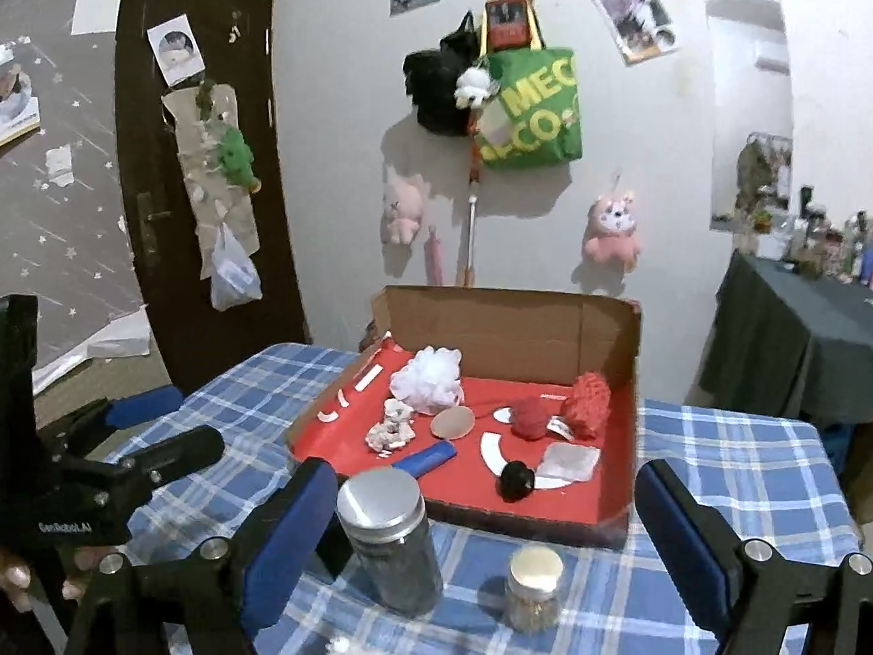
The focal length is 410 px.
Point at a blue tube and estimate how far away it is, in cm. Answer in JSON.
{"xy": [429, 459], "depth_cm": 42.8}
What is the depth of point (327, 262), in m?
1.74
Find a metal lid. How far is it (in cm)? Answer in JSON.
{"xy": [380, 500], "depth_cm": 24.4}
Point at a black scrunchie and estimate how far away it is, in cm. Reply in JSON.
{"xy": [517, 480], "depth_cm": 37.9}
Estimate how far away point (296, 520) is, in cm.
8.4
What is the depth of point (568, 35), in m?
1.02
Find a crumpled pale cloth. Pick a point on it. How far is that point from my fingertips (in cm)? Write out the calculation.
Where the fingertips would meet: at (486, 463), depth ≈ 12.9 cm
Crumpled pale cloth: at (391, 431), depth ≈ 47.6 cm
Ahead = object depth − fingertip depth = 47.6 − 12.9 = 34.7 cm
Right of the fingertips ≈ -11.1 cm
Down from the fingertips ≈ 5.9 cm
Total distance = √(ahead² + right² + down²) = √(34.7² + (-11.1)² + 5.9²) = 36.9 cm
